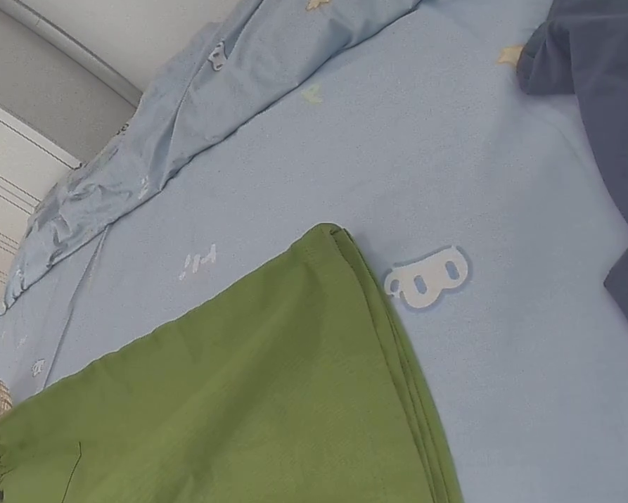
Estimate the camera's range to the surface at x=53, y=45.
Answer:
Approximately 124.7 centimeters.
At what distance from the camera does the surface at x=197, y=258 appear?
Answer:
Approximately 37.0 centimeters.
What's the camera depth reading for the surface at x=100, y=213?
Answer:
Approximately 63.4 centimeters.
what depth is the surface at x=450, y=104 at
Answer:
Approximately 29.8 centimeters.
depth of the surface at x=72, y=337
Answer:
Approximately 45.3 centimeters.
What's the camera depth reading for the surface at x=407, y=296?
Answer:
Approximately 22.2 centimeters.
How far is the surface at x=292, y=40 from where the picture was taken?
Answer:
Approximately 46.0 centimeters.
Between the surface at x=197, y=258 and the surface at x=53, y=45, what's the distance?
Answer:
Approximately 157.2 centimeters.
